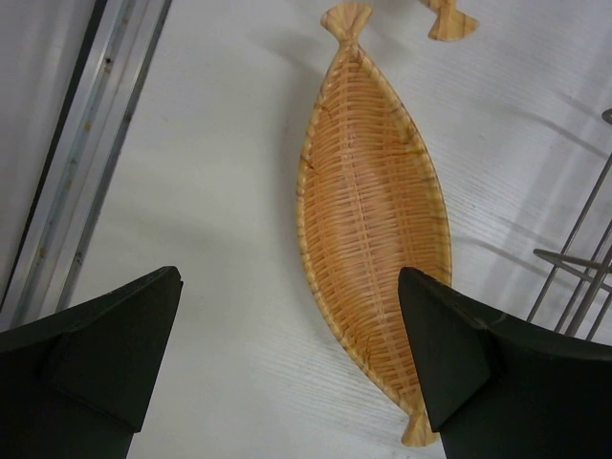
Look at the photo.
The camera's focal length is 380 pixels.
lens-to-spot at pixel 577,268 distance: 32 cm.
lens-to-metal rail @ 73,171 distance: 29 cm.
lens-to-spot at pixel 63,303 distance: 29 cm.
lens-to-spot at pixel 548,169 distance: 30 cm.
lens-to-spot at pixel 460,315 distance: 9 cm.
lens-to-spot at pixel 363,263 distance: 28 cm.
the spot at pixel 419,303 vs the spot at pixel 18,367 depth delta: 6 cm.
